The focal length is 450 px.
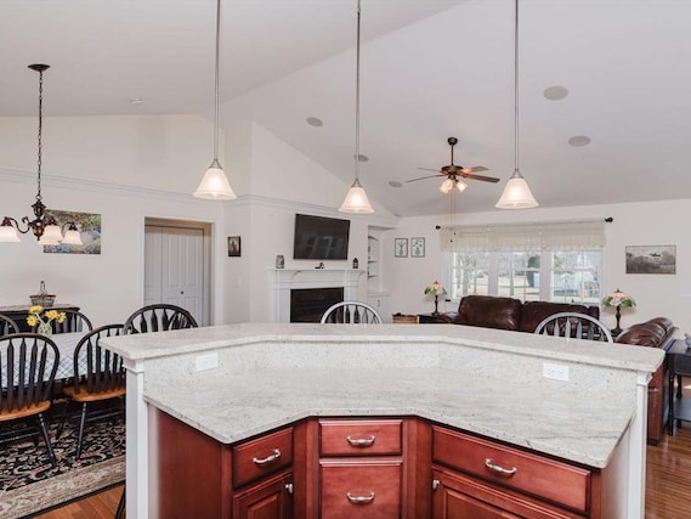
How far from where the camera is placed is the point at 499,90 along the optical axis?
4379mm

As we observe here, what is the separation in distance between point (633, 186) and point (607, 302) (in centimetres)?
153

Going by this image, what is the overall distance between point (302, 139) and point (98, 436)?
14.7 feet

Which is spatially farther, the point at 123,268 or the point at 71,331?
the point at 123,268

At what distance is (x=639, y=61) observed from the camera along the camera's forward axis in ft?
11.9

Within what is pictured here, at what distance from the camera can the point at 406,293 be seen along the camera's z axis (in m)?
8.43

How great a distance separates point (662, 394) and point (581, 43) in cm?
296

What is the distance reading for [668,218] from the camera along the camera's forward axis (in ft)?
18.9

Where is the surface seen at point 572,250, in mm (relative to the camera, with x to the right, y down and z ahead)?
(3417, -127, 6596)

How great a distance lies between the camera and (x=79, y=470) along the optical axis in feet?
10.00

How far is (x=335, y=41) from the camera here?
3.84 m

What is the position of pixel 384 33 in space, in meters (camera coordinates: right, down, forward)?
(0.35, -2.00, 3.94)

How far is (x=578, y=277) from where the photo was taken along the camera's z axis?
6585 mm

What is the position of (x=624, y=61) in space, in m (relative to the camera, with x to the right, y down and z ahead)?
(2.34, -1.66, 3.66)

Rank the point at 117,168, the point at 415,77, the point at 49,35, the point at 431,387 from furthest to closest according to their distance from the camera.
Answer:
the point at 117,168 → the point at 415,77 → the point at 49,35 → the point at 431,387

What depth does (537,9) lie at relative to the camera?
3.33m

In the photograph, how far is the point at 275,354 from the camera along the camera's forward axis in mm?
2281

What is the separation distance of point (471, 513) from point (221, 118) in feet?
20.0

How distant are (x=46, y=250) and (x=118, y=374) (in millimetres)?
2581

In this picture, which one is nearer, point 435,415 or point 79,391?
point 435,415

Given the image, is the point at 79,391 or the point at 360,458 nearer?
the point at 360,458

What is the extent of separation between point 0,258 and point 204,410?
14.8 ft

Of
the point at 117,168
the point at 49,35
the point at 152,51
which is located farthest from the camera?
the point at 117,168
